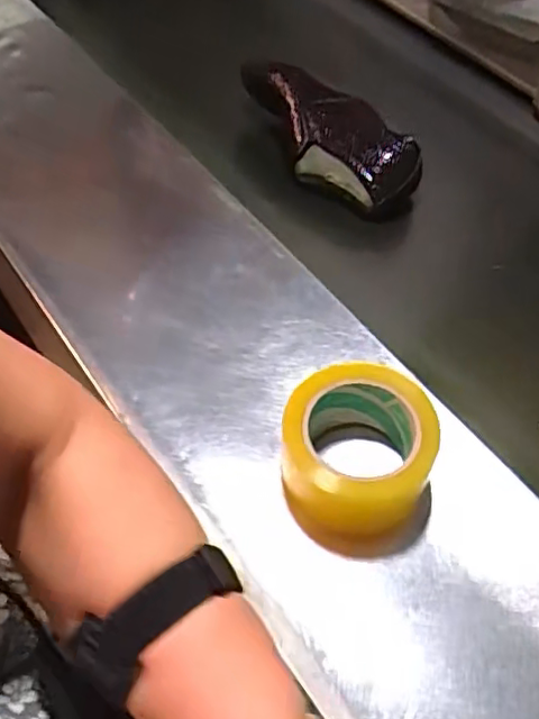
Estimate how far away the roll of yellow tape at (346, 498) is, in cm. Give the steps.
Edge pixels: (360, 361), (360, 558)
Real span: about 14.3 cm
Span in the image = 558 - 361 = 197 px
Focal length: about 680 px
Distance = focal length * real span / span in the image = 680 * 14.3 / 197 = 49.4 cm
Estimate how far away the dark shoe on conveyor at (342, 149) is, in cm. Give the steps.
Edge pixels: (241, 81), (420, 179)
Real span: about 23.2 cm
Span in the image = sqrt((420 - 241)^2 + (179 - 81)^2) = 204 px
Distance = focal length * real span / span in the image = 680 * 23.2 / 204 = 77.3 cm
